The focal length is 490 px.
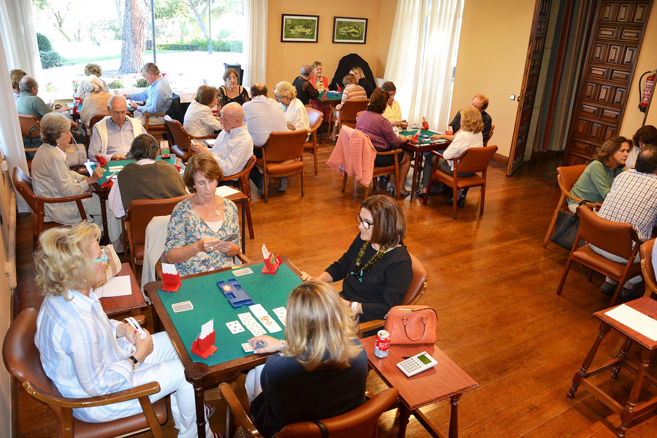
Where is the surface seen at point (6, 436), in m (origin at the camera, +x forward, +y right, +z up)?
(2.38, -1.55, -1.05)

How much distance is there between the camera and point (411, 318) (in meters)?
2.49

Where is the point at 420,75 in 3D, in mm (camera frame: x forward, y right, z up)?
(9602, 1796, 2794)

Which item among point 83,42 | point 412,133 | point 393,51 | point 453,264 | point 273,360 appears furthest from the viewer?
point 393,51

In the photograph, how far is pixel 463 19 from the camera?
8297 millimetres

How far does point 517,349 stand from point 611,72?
5215mm

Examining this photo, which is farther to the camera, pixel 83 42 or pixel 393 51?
pixel 393 51

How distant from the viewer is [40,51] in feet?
25.2

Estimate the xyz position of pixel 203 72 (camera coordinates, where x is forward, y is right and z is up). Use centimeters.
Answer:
(920, -234, 274)

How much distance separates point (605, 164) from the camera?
4680mm

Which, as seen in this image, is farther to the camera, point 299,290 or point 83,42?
point 83,42

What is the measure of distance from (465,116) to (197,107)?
3.11 m

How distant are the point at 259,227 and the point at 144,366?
9.80 ft

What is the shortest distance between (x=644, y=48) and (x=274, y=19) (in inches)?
239

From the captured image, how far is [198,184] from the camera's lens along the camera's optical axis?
10.1 ft

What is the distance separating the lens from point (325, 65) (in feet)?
33.0

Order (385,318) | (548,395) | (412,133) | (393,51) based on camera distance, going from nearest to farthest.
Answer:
(385,318) < (548,395) < (412,133) < (393,51)

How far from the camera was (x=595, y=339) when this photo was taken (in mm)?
3730

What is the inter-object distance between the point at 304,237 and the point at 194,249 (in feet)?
7.09

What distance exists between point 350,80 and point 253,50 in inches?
84.8

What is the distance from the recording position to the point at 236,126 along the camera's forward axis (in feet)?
16.4

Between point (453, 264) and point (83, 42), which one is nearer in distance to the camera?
point (453, 264)

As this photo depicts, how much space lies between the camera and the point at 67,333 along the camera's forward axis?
1.93 meters
